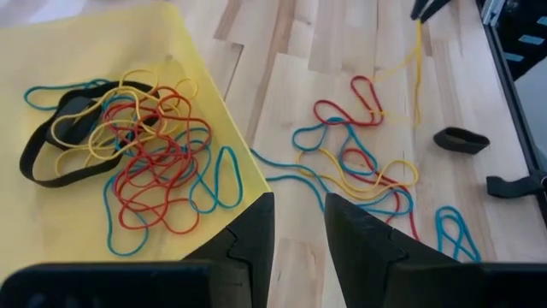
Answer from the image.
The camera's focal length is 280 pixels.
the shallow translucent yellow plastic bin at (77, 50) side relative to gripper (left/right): left
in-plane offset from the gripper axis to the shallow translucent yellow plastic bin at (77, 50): left 224 millimeters; up 63 millimeters
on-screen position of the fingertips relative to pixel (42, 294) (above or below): above
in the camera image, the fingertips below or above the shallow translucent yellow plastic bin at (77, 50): below
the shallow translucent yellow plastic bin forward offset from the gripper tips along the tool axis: 218 millimeters
